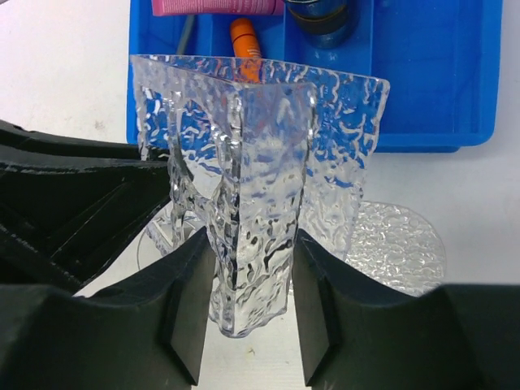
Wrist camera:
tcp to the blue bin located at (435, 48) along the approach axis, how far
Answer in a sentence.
In the gripper's forward direction, the gap from the tips to the blue bin located at (435, 48) measures 23.8 centimeters.
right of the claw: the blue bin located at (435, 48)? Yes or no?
yes
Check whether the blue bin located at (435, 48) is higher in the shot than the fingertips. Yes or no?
Yes.
